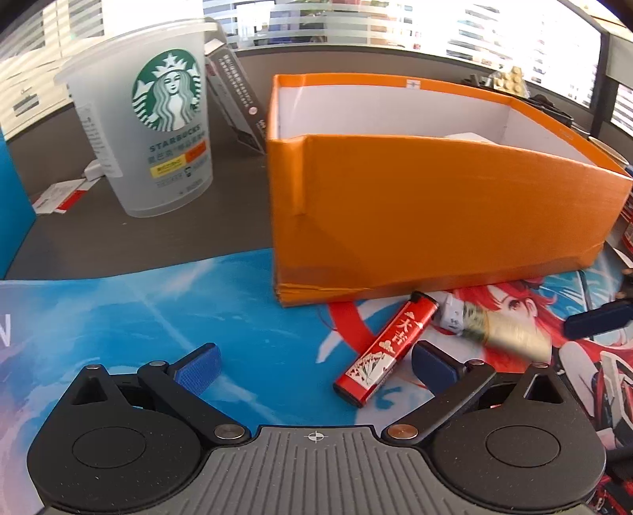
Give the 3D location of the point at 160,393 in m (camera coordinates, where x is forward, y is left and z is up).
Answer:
(0.071, 0.045, -0.035)

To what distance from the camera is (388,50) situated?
312mm

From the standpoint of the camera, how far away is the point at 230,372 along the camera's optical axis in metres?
0.15

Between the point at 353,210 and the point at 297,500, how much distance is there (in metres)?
0.11

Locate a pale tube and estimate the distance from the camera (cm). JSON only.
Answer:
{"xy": [495, 329], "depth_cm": 14.9}

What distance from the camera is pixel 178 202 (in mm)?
259

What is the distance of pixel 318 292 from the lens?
6.52 inches

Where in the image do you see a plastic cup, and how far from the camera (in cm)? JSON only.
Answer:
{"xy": [158, 119], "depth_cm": 19.2}

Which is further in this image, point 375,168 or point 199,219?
point 199,219

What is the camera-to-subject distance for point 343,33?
0.30 metres

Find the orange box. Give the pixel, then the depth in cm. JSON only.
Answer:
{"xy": [435, 206], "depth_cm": 12.8}

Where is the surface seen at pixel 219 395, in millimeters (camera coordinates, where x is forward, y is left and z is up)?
(137, 50, -63)

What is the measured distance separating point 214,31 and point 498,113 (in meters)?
0.33

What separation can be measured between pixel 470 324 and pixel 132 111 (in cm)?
28.3

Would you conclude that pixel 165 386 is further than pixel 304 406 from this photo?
No

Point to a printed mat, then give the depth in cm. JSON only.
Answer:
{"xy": [119, 317], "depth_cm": 17.0}

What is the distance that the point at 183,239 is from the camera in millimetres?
228

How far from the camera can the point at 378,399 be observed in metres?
0.14

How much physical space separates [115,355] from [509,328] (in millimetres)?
244

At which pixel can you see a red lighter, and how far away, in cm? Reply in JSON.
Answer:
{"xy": [386, 349], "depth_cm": 14.1}

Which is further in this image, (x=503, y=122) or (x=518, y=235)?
(x=503, y=122)

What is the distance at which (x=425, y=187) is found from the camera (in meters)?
0.12
